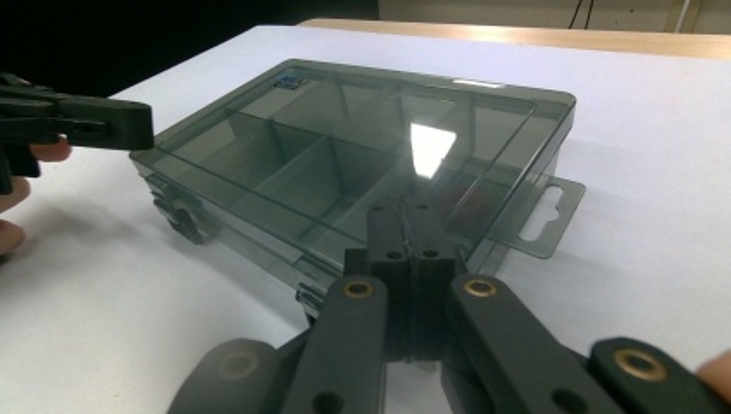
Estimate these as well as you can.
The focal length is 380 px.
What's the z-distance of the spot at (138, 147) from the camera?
200mm from the camera.
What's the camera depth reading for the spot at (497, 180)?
That's 145mm.
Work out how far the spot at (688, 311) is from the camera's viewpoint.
Around 133mm.
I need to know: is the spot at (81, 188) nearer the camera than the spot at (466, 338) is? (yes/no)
No
